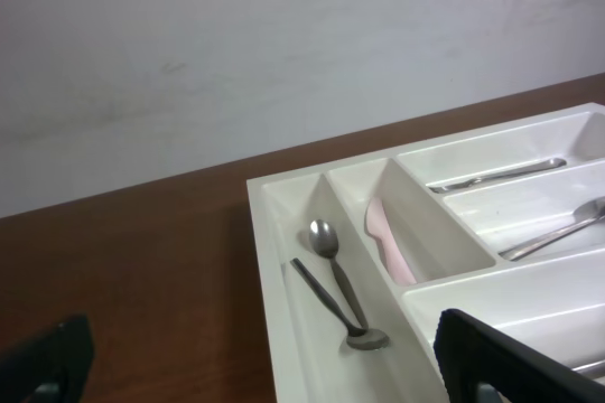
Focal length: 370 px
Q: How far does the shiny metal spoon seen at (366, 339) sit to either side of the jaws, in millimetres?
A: 75 to the right
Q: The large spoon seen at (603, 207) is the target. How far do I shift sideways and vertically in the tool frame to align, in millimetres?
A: 320 to the right, 83 down
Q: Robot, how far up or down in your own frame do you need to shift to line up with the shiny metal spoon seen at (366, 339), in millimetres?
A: 139 down
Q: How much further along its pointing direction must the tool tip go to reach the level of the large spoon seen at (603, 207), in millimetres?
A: 236
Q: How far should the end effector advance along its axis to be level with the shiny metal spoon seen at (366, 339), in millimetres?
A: 127
